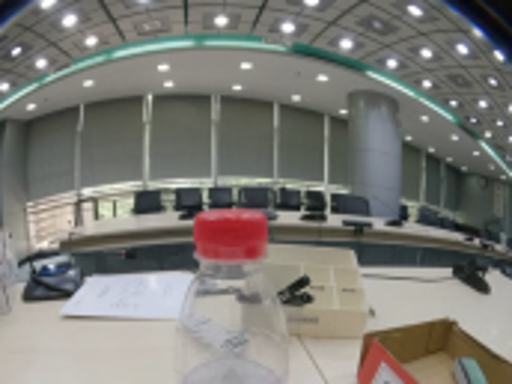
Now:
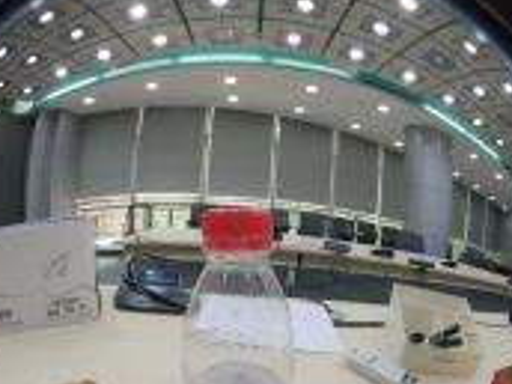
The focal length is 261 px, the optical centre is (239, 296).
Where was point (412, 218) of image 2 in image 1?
[358, 182]
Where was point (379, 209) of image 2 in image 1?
[327, 177]
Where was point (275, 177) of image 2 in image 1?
[216, 155]
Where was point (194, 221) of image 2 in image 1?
[139, 209]
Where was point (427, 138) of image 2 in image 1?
[370, 103]
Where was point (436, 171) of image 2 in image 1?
[382, 134]
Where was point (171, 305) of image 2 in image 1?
[59, 291]
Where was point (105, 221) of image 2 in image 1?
[56, 220]
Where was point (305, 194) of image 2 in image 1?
[248, 169]
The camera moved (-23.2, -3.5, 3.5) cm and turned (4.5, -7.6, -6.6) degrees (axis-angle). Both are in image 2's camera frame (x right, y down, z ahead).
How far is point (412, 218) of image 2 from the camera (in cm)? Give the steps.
Match in image 1: (358, 182)
Lens distortion: too large to triangulate
Depth ≈ 347.2 cm
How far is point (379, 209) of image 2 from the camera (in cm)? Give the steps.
Match in image 1: (327, 177)
Lens distortion: too large to triangulate
Depth ≈ 520.9 cm
